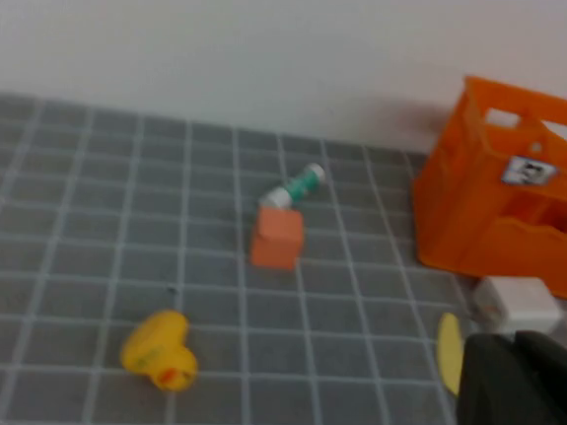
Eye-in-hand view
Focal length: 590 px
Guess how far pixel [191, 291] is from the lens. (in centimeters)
about 46.8 cm
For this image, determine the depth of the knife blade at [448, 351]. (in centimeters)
about 47.5 cm
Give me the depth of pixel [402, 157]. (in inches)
about 27.4 in
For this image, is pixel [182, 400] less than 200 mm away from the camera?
no
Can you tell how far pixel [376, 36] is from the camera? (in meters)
about 0.619 m
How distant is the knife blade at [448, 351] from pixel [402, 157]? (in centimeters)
about 28.2 cm
